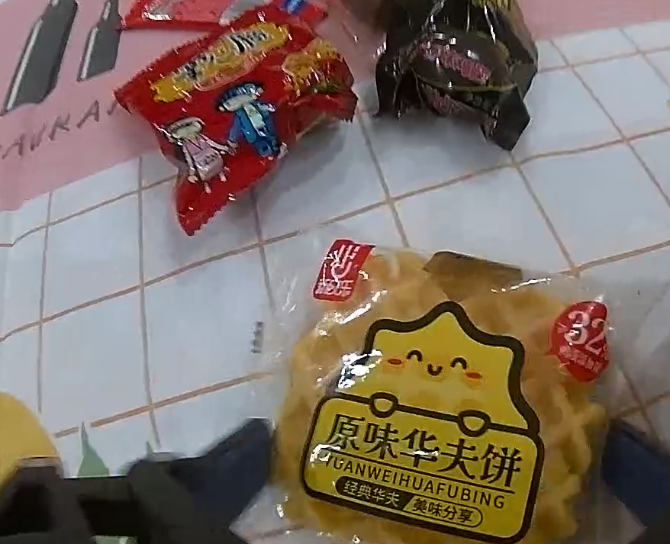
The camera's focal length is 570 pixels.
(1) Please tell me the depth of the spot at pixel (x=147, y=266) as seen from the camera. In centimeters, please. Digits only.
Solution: 19.7
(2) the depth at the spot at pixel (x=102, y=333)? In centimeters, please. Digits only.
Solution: 18.7
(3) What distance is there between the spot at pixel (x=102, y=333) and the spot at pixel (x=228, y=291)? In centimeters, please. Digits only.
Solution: 4.9
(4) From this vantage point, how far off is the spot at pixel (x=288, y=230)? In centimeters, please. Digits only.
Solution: 19.3
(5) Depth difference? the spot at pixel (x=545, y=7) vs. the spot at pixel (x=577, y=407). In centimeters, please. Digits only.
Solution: 12.2
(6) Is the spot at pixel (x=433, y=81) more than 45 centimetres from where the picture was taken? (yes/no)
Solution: no
